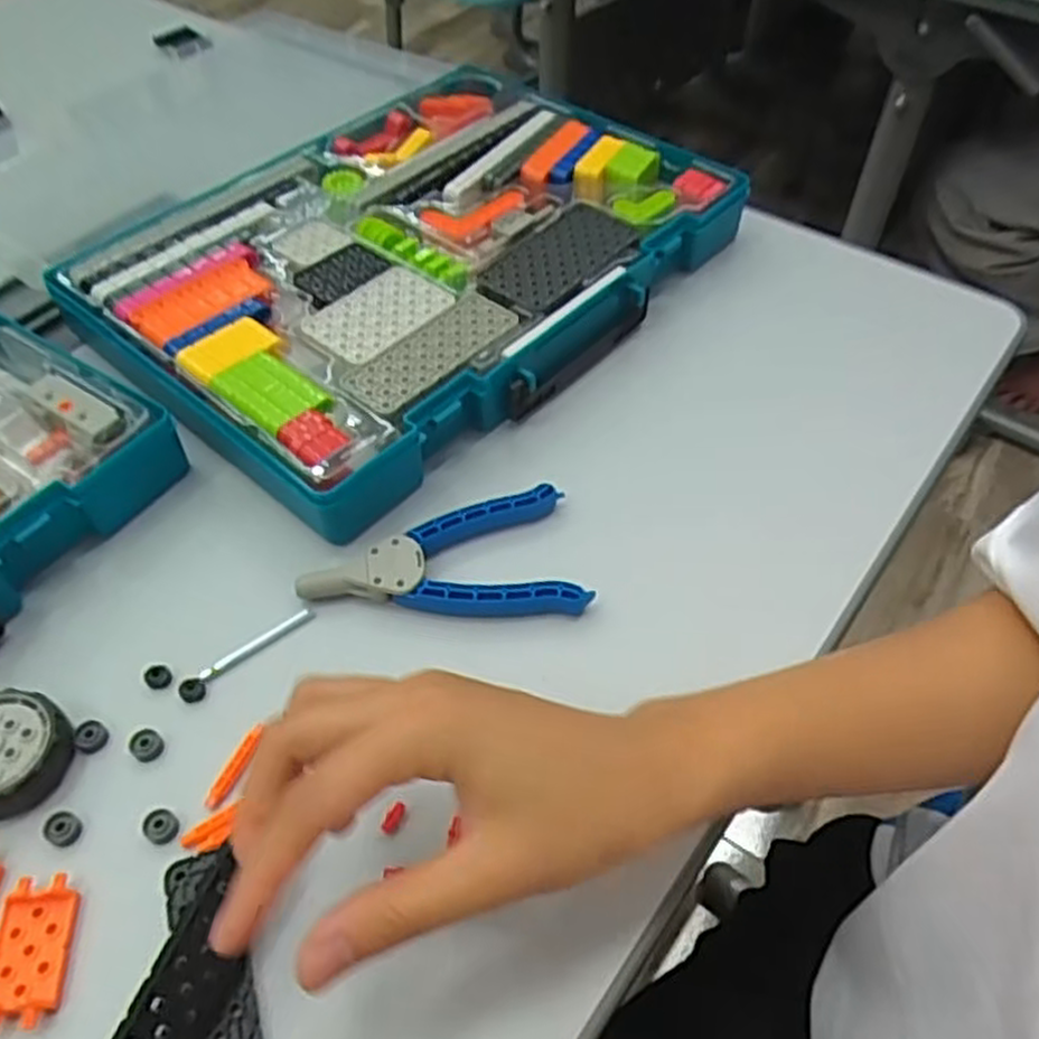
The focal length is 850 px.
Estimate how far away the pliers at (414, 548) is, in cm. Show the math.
Edges: (296, 582), (558, 502)
Real size across the view ~ 13.1 cm
Size in pixels = sqrt((558 - 296)**2 + (582 - 502)**2) = 274 px
Depth = focal length * real size / size in pixels = 850 * 13.1 / 274 = 40.6 cm
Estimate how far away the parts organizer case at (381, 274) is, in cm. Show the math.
Edges: (223, 458), (668, 143)
Real size across the view ~ 34.1 cm
Size in pixels = sqrt((668 - 223)**2 + (458 - 143)**2) = 545 px
Depth = focal length * real size / size in pixels = 850 * 34.1 / 545 = 53.2 cm
